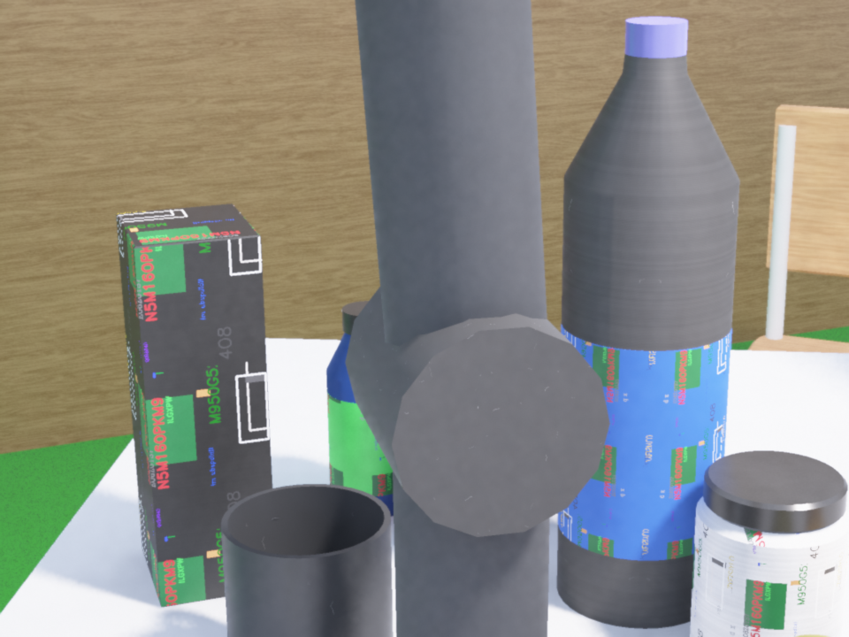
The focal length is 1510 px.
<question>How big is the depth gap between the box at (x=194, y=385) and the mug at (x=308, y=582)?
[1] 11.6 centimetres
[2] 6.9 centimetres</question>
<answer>1</answer>
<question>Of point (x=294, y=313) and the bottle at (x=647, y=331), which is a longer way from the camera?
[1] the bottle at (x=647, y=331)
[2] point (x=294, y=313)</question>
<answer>2</answer>
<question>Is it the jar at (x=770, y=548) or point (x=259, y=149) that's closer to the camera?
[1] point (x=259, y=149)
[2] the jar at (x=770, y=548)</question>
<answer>2</answer>
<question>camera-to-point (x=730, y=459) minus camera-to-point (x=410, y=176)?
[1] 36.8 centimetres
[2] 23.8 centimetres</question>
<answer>2</answer>
